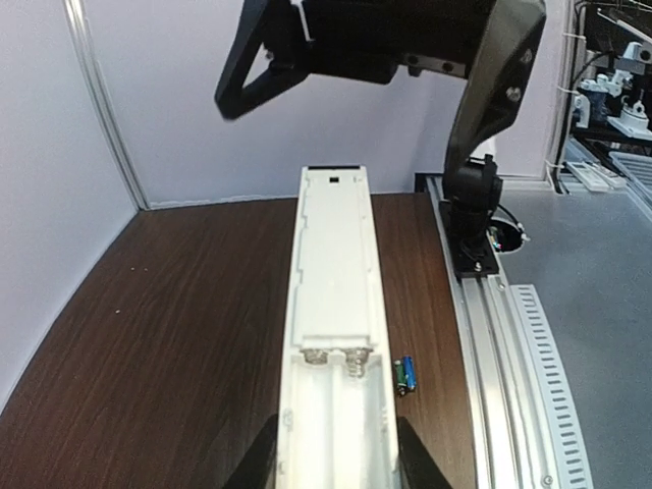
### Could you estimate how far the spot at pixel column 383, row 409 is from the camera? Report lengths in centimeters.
8.1

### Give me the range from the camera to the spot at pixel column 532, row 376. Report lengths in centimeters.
34.1

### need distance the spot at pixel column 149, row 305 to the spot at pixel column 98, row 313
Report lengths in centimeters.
11.3

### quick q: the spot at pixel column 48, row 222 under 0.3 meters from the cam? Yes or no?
No.

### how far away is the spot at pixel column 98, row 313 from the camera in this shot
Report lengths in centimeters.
50.3

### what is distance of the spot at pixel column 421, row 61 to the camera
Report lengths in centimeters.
15.9

